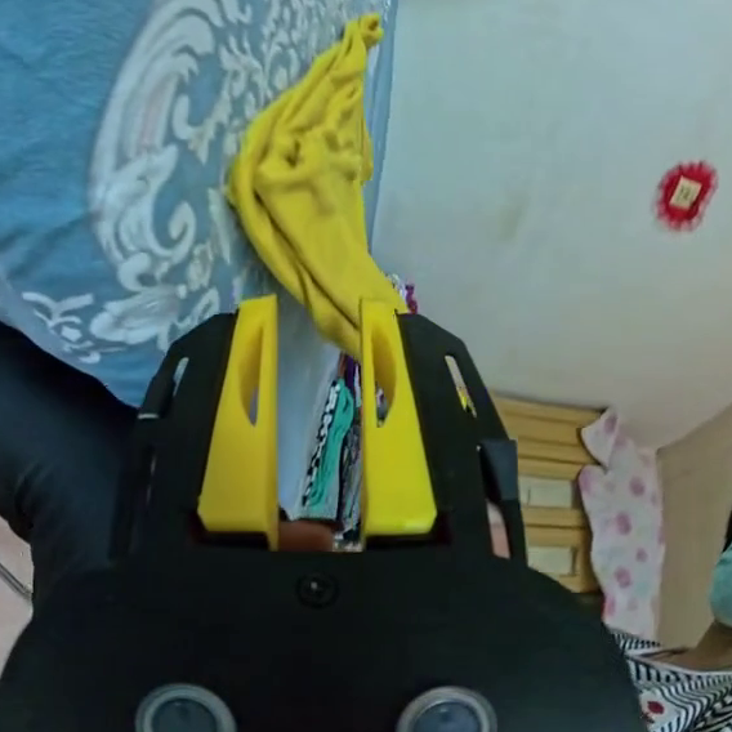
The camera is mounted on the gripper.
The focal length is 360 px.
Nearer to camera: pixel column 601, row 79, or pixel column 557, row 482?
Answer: Pixel column 601, row 79
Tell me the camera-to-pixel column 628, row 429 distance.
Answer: Around 2.92 meters
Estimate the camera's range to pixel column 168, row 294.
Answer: Around 0.18 meters
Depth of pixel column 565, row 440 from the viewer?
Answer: Around 2.67 meters
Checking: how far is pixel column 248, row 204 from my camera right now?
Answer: Around 0.21 meters
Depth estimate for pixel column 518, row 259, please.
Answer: Around 1.73 meters
